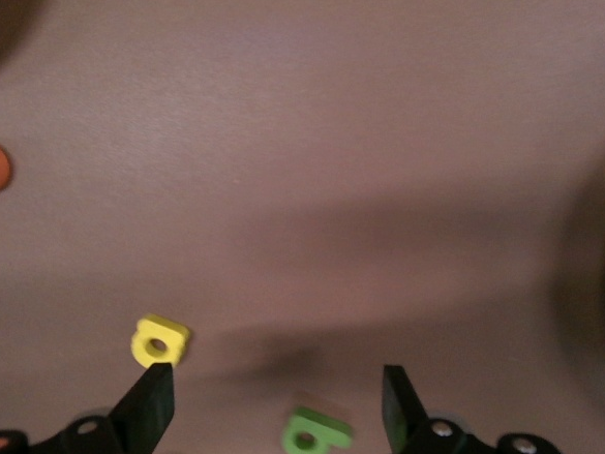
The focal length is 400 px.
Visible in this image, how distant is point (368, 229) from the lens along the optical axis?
0.191 metres

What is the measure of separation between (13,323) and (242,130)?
15.7 cm

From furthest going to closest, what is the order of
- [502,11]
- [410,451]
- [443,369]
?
[443,369], [502,11], [410,451]

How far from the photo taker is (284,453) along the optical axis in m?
0.211

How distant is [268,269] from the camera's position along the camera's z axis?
197mm

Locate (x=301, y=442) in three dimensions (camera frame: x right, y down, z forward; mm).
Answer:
(-1, 113, 207)

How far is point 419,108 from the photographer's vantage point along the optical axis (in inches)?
7.16

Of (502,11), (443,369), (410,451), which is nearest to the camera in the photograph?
(410,451)

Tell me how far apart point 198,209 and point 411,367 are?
13.2cm

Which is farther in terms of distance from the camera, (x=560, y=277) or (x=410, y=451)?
(x=560, y=277)

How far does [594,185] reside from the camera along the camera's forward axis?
18.1cm

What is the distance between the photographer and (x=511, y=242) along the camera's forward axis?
18.8cm

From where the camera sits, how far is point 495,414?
0.659 ft

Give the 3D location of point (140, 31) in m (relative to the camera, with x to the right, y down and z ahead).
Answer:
(-0.074, -0.090, 0.184)

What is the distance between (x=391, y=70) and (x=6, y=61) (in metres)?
0.179

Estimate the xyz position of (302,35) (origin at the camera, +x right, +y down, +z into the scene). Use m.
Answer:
(0.000, -0.086, 0.180)

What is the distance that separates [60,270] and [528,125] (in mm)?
237

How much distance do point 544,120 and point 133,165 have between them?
0.192 meters

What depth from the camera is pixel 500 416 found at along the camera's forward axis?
0.201 meters

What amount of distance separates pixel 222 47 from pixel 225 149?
1.81 inches

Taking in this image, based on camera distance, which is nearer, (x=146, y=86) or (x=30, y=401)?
(x=146, y=86)

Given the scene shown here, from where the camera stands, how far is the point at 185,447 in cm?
21.4
